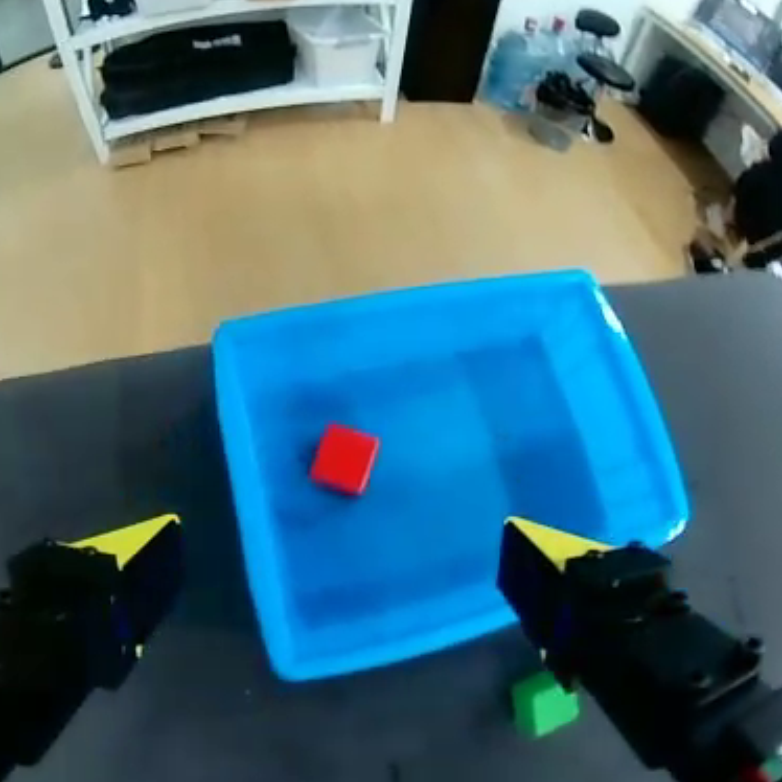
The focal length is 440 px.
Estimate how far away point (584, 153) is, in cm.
157.3
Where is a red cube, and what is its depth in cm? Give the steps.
Pixel: (343, 458)
Endpoints: (334, 489), (353, 430)
Span in the image = sqrt((353 - 334)**2 + (489 - 430)**2) = 62 px
Physical span ~ 3.2 cm
Distance = focal length * physical span / span in the image = 440 * 3.2 / 62 = 22.7 cm
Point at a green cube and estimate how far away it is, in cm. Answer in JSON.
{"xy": [542, 703], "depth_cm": 16.8}
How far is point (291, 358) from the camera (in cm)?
23.3
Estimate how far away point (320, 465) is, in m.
0.22
